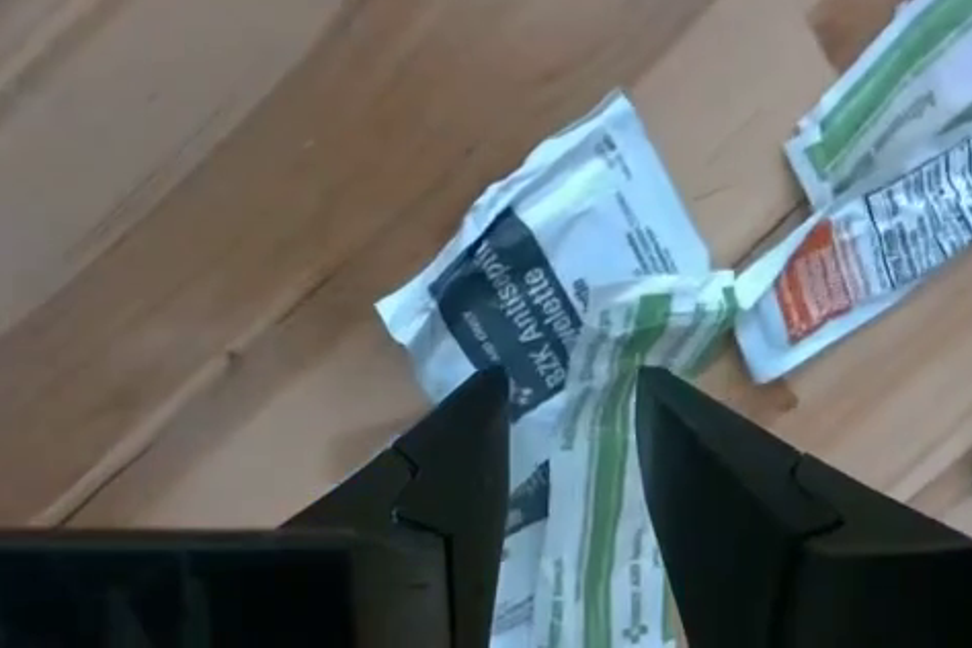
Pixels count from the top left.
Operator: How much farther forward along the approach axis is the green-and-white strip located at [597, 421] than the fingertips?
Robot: ~0.6 cm
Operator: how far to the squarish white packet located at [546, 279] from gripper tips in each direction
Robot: left 0.4 cm, up 1.9 cm, forward 0.5 cm
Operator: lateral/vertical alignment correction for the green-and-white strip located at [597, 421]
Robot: right 0.6 cm, down 0.7 cm
